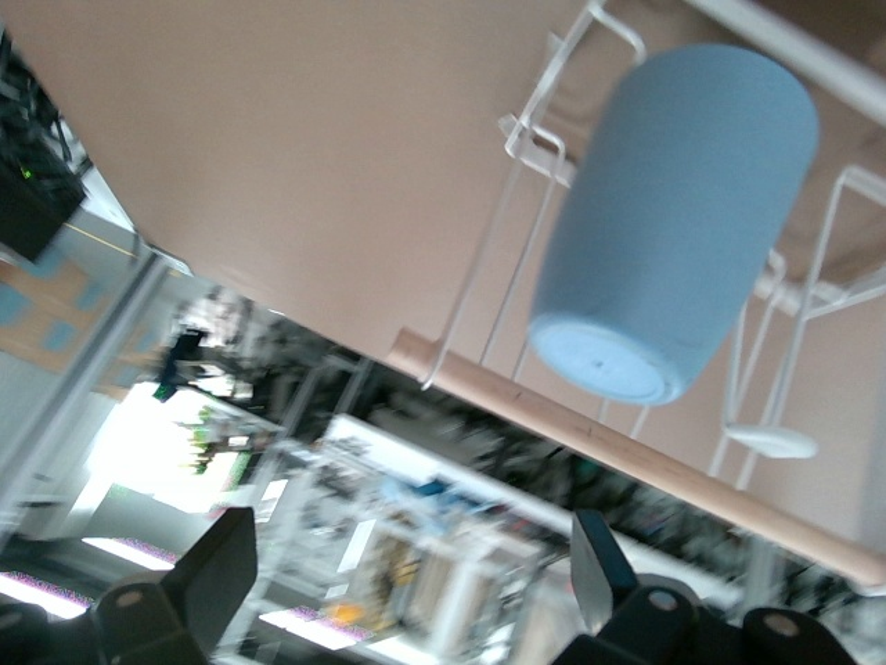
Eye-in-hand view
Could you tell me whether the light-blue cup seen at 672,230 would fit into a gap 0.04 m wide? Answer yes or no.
No
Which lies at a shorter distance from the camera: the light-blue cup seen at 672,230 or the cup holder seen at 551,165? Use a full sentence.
Measured from the camera, the closer of the light-blue cup seen at 672,230 and the cup holder seen at 551,165 is the light-blue cup.
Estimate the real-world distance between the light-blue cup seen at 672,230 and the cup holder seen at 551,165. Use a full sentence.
Measured in 3D, the distance from the light-blue cup seen at 672,230 to the cup holder seen at 551,165 is 7.4 in.
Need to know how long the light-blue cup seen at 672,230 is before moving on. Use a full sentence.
Physically, the light-blue cup seen at 672,230 is about 4.7 in in length.
